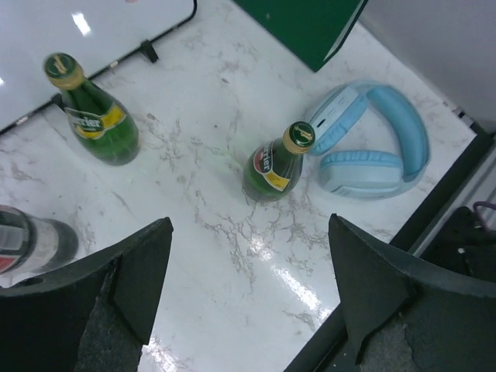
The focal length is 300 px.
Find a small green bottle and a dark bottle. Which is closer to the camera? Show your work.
Small green bottle: at (104, 127), depth: about 32.1 cm
Dark bottle: at (35, 244), depth: about 28.3 cm
Comparison: 28.3 < 32.1
Answer: dark bottle
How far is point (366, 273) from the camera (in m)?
0.10
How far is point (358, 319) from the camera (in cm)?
10.7
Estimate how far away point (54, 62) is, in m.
0.25
